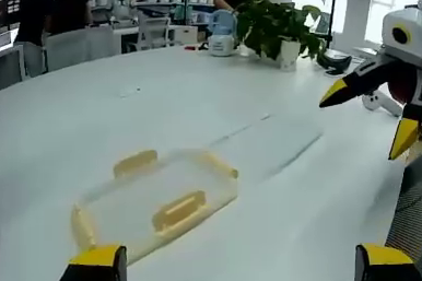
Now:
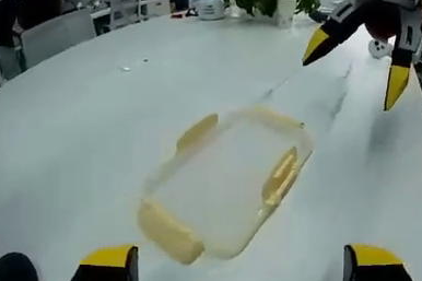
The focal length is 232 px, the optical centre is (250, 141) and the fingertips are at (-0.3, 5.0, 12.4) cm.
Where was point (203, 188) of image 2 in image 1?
[124, 210]
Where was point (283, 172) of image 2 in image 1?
[179, 211]
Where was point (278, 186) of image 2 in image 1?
[174, 222]
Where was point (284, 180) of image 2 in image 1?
[184, 219]
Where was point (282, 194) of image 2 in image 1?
[181, 230]
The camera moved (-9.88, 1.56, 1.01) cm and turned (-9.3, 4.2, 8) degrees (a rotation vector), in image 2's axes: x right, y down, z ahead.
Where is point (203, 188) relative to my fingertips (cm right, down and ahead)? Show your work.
Match in image 1: (124, 210)
Lens distortion: too large to triangulate
Estimated depth ≈ 20.6 cm
Right of the camera ≈ -4.3 cm
Down from the camera ≈ 4.3 cm
Offset = (right, down, depth) − fingertips = (-4.3, 4.3, 20.6) − (-0.3, 5.0, 12.4) = (-4.0, -0.7, 8.2) cm
Between the fingers? no
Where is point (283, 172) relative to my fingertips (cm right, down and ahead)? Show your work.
Match in image 1: (179, 211)
Lens distortion: small
Corrected for the turn = (179, 211) rotated by (9.3, -4.2, -8) degrees = (171, 183)
Disparity in x = 171 − 283 = -112 px
Pixels from centre = 171 − 250 = -79 px
Depth = (focal length × move right − pixels from centre × move ahead) ÷ disparity = (232 × (-9.88) − (-79) × 1.01) ÷ (-112) = (-2292.16 − (-79.79)) ÷ (-112) = -2212.37 ÷ (-112) = 19.8 cm
Right of the camera = (x − centre x) × depth ÷ focal length = (283 − 250) × 19.8 ÷ 232 = 2.8 cm
Down from the camera = (y − centre y) × depth ÷ focal length = (172 − 141) × 19.8 ÷ 232 = 2.6 cm
Offset = (right, down, depth) − fingertips = (2.8, 2.6, 19.8) − (-0.3, 5.0, 12.4) = (3.1, -2.4, 7.4) cm
Between the fingers? no
